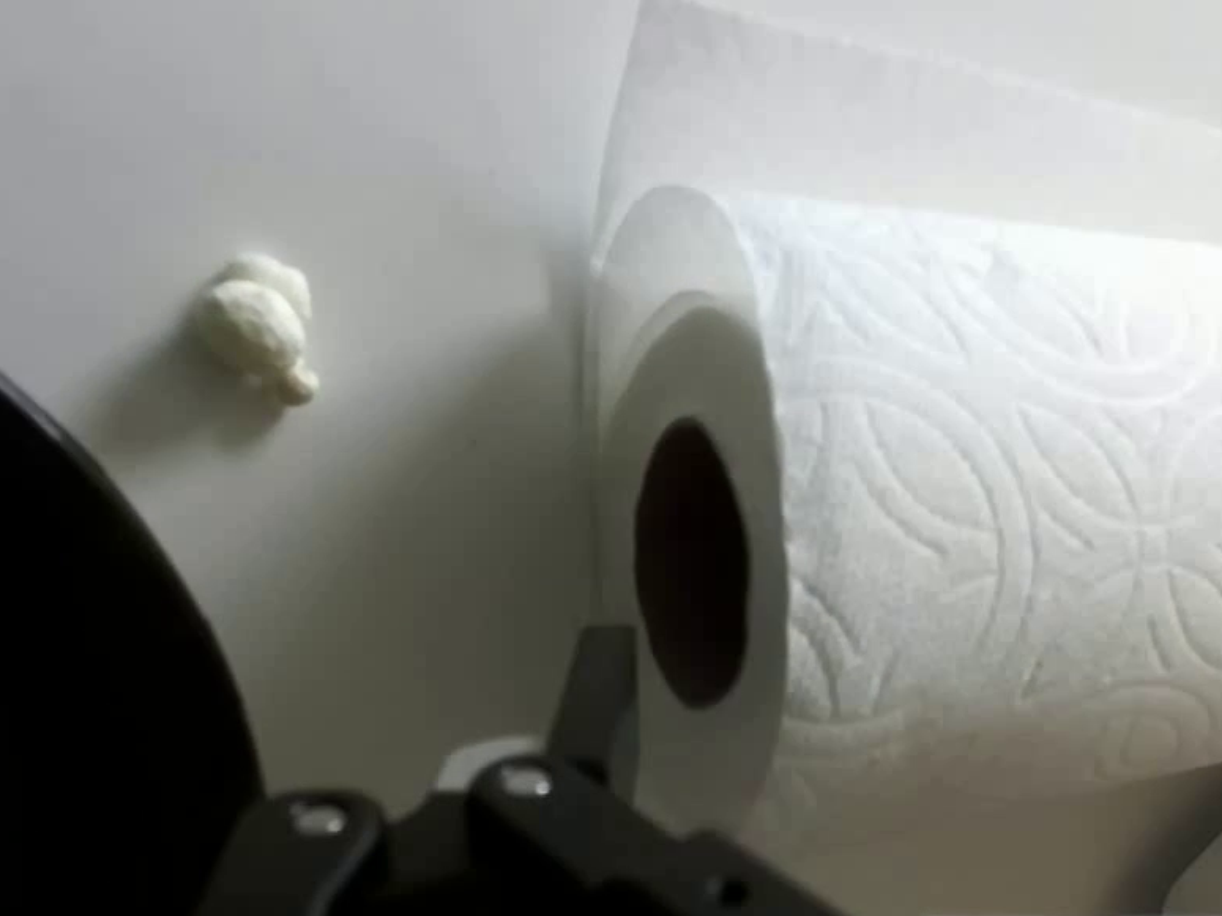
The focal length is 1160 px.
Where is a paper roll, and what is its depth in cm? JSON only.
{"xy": [1013, 459], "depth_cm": 17.0}
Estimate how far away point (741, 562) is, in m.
0.19
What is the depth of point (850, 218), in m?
0.18
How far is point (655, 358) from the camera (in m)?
0.19
